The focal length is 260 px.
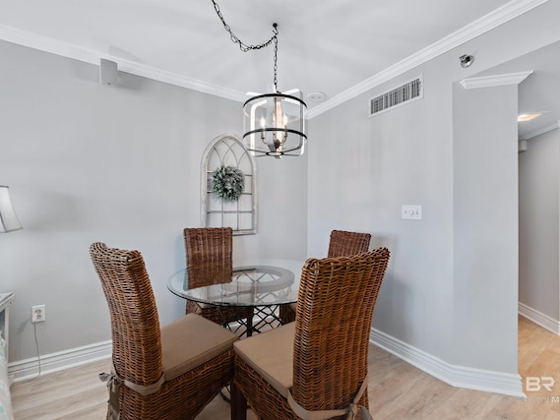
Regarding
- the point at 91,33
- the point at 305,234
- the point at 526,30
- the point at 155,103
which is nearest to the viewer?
the point at 526,30

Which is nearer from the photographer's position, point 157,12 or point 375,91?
point 157,12

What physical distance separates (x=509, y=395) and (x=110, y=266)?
251 cm

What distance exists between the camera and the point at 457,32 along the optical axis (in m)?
1.85

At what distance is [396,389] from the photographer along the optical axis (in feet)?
6.02

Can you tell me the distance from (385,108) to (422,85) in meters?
0.35

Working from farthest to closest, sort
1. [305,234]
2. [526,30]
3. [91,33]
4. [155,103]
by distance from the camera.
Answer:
[305,234] > [155,103] > [91,33] > [526,30]

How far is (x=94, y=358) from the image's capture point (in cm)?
212

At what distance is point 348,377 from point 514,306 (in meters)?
1.48

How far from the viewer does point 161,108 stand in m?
2.40

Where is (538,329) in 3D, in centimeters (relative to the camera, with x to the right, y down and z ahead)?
(268, 123, 277)

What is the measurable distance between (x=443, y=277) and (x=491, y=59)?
1.51 m

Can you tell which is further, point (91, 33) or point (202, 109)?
point (202, 109)

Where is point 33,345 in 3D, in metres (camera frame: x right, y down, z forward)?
(-1.80, 1.00, 1.91)

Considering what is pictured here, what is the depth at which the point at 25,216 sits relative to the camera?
6.14 ft

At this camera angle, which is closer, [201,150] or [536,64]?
[536,64]

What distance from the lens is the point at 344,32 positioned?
73.0 inches

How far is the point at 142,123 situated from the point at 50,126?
63 centimetres

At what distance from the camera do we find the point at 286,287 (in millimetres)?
1731

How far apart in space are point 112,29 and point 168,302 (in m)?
2.22

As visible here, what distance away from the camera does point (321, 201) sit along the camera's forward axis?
10.4 ft

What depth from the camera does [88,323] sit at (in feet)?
6.89

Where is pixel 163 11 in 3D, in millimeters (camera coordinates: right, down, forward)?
(-740, -1264, 1666)
